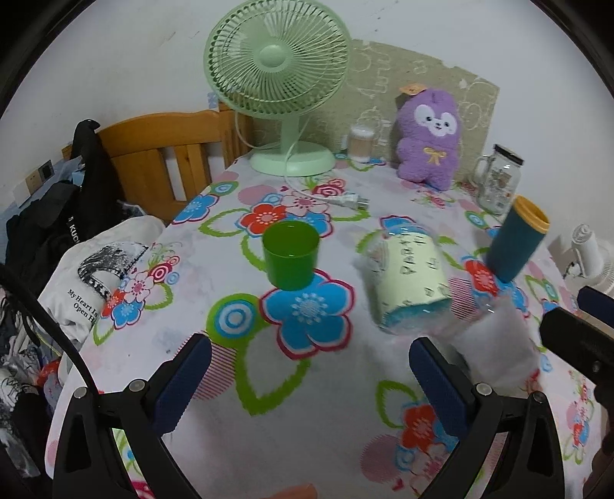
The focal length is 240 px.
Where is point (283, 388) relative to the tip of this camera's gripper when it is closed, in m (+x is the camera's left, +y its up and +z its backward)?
(0.019, -0.055, -0.029)

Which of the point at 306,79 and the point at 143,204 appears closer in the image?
the point at 306,79

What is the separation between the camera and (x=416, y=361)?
10.0 centimetres

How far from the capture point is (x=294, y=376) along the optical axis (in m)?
0.17

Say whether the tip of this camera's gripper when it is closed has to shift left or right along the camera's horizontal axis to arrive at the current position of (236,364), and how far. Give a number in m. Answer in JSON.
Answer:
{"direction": "left", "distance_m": 0.057}

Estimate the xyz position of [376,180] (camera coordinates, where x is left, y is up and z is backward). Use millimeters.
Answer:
(-126, 165, -410)

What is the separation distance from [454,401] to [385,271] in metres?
0.13

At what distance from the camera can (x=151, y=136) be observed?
485mm

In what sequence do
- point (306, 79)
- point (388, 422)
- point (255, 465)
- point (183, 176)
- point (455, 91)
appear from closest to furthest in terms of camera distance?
point (255, 465)
point (388, 422)
point (306, 79)
point (455, 91)
point (183, 176)

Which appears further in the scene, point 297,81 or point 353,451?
point 297,81

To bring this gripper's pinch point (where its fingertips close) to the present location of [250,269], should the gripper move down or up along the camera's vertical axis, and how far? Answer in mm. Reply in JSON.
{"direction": "up", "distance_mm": 33}

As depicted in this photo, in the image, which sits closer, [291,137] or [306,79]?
[306,79]

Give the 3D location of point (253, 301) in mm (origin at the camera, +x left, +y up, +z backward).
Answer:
(52, -31, -214)

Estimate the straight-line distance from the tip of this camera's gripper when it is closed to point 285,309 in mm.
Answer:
81

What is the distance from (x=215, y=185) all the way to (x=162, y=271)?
20.4 cm

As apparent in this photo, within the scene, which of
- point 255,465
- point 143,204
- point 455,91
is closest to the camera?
point 255,465

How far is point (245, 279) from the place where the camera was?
9.10 inches

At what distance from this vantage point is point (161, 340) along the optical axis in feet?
0.57

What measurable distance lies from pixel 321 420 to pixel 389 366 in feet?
0.23

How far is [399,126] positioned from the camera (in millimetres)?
398

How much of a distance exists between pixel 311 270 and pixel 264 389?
4.42 inches

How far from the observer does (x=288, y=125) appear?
38.6 centimetres

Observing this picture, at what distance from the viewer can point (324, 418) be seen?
0.475 ft

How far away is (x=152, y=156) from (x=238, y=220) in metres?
0.53

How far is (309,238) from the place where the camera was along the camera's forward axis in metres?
0.22

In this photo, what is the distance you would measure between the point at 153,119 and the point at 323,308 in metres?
0.67

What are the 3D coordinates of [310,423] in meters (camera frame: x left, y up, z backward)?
(-0.001, -0.110, -0.142)
